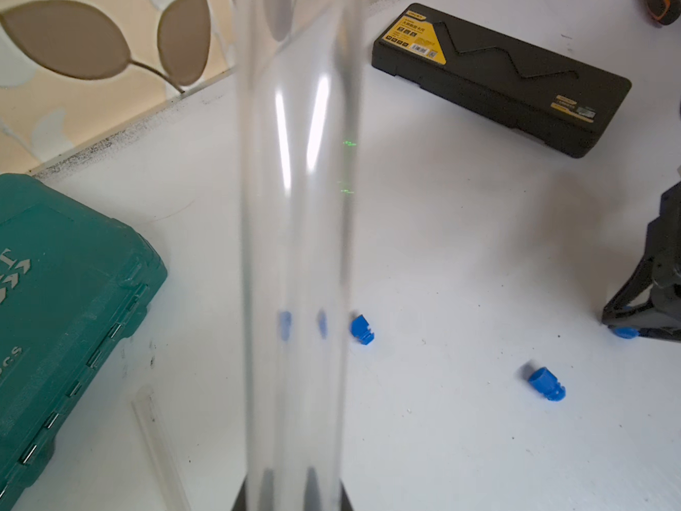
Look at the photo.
In this image, the depth of the test tube at (292,473) is roughly 88 mm.
In the real world, the longest dimension of the black case at (542,93) is about 242 mm.
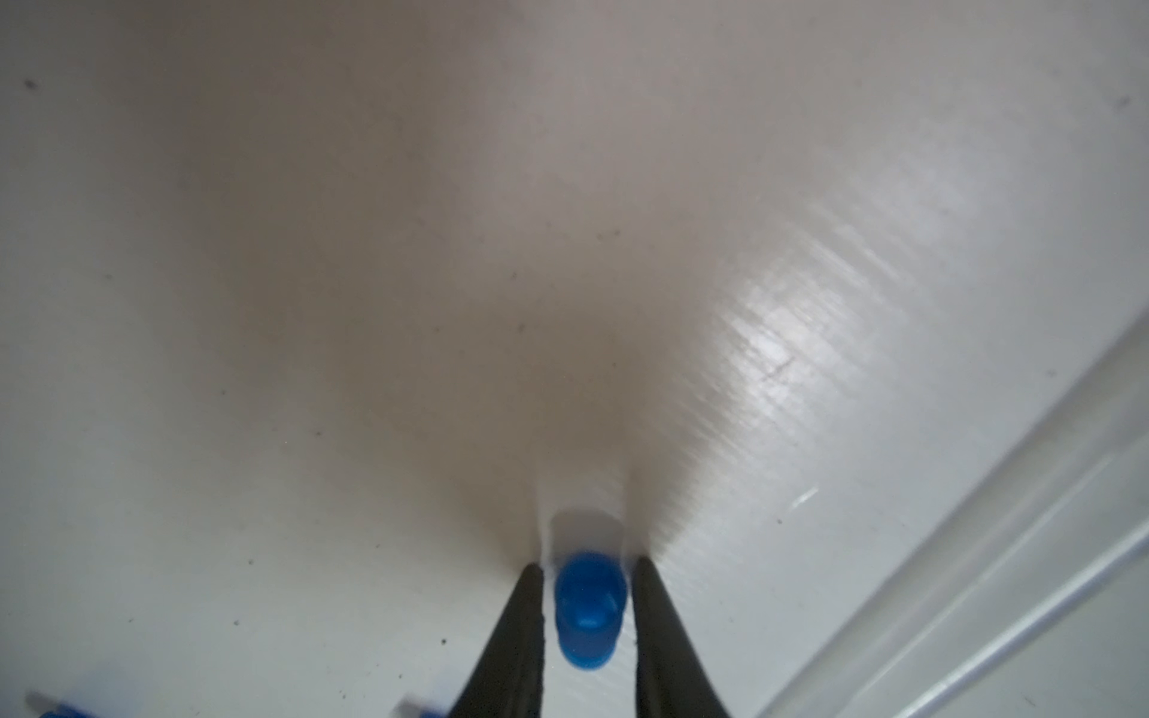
In this image, the depth of the blue stopper at (592,581) is roughly 86 mm.
